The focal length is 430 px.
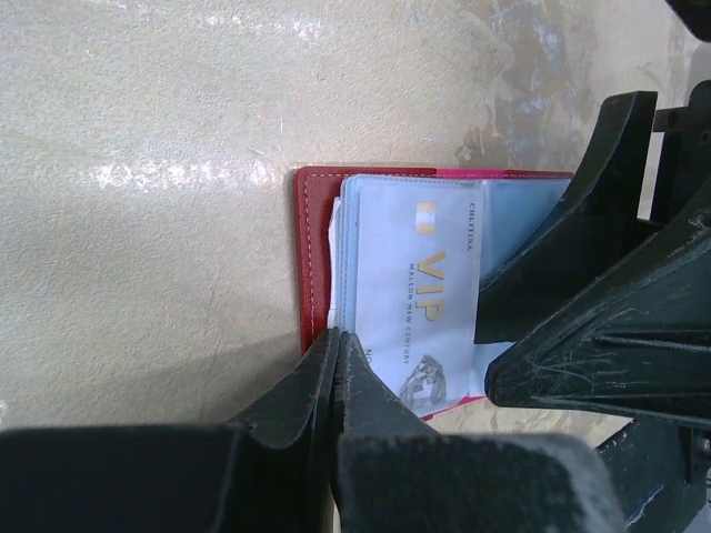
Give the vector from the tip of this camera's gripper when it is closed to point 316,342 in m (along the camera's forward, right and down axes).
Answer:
(-0.017, -0.006, -0.003)

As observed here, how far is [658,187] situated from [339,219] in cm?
13.4

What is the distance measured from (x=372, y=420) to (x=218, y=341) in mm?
71

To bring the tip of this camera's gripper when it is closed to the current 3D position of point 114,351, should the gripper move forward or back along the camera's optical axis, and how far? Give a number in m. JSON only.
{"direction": "back", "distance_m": 0.032}

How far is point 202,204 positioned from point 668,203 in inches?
6.67

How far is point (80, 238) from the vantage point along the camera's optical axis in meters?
0.109

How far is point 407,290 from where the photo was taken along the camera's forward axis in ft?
0.513

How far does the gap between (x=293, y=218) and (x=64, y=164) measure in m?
0.063

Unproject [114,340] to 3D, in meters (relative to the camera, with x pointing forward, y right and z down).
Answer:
(0.116, -0.067, 0.019)

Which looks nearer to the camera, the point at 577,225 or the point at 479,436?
the point at 479,436

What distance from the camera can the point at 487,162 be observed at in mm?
193

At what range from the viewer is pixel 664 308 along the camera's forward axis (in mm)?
124

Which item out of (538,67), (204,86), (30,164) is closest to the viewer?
(30,164)

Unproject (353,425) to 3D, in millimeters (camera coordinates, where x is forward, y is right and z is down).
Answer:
(74, -1, 27)

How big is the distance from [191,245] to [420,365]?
9.3 cm

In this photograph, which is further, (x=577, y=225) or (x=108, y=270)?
(x=577, y=225)

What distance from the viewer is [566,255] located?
0.569ft

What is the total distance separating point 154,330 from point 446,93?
0.457 ft

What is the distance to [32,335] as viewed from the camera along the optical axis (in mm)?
106

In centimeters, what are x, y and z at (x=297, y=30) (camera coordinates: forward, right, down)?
(13.8, -2.1, -7.7)

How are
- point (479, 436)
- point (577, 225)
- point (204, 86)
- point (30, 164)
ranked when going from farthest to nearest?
point (577, 225) → point (204, 86) → point (30, 164) → point (479, 436)

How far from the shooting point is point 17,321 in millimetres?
104

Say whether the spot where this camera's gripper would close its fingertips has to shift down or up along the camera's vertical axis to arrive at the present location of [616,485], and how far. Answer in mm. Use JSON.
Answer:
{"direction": "down", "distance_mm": 121}

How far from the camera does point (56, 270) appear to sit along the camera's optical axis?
0.352ft

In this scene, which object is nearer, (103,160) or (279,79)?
(103,160)

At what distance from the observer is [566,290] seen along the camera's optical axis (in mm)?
177

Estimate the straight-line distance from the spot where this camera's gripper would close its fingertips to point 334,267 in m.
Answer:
0.026
